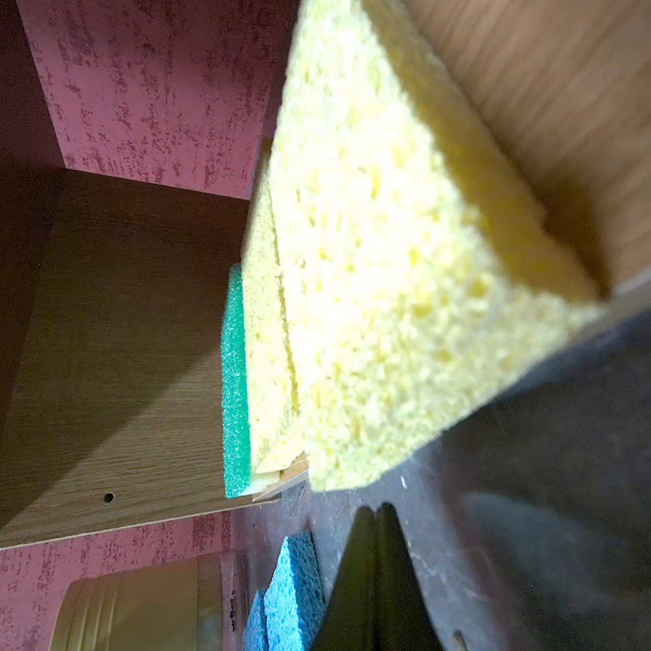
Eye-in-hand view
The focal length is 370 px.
lateral/vertical alignment correction for the bright yellow rectangular foam sponge @ 407,353
A: 7 millimeters to the right / 58 millimeters up
B: 7 millimeters to the right / 58 millimeters down
Answer: A
tcp to the blue sponge @ 295,604 along the approach axis, how far
A: 37 millimeters
B: 81 millimeters
Answer: A
quick check: the blue sponge @ 295,604 left or right of the tool tip
A: left
B: right
Answer: A
What forward advance puts the fingertips level with the green sponge @ 244,482?
A: 40 millimeters
B: 64 millimeters
C: 159 millimeters
D: 101 millimeters
Answer: B
How far do the fingertips need to slide left or right to match up with the green sponge @ 244,482?
A: 58 millimeters to the right
B: 58 millimeters to the left
Answer: B
